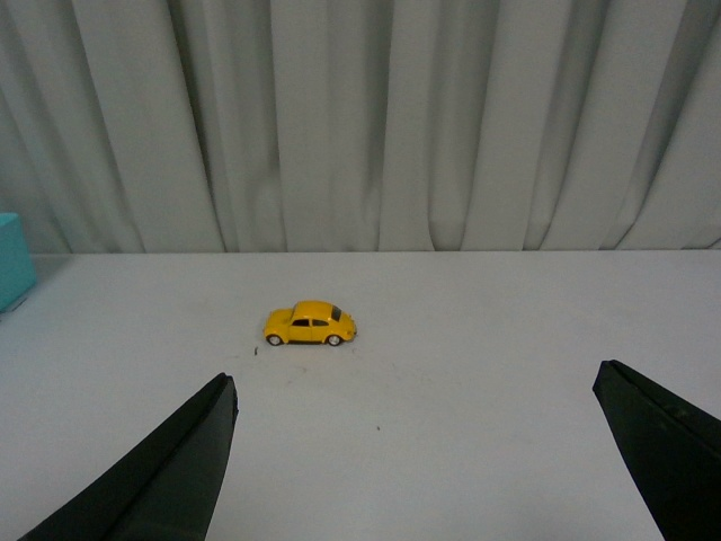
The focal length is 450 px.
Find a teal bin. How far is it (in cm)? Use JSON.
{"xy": [18, 278], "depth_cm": 59.6}
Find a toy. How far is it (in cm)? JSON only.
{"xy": [313, 321], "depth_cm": 48.5}
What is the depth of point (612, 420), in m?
0.095
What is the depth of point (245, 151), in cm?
59.5
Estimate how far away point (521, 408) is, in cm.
43.9
